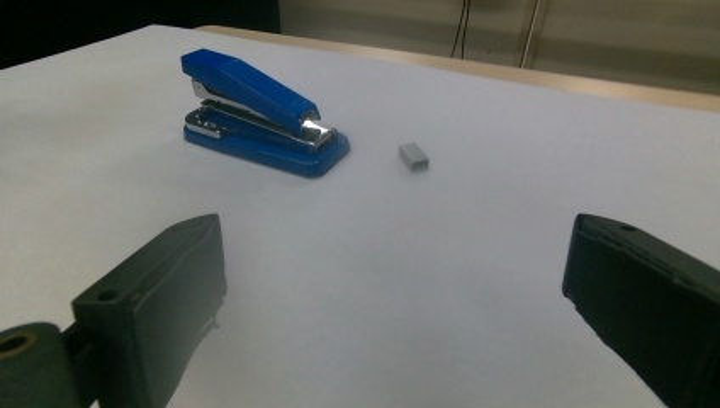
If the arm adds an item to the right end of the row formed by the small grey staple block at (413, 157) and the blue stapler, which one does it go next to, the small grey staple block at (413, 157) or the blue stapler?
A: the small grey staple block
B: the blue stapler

A

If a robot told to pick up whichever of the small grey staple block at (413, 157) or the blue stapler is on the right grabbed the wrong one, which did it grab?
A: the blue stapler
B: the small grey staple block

A

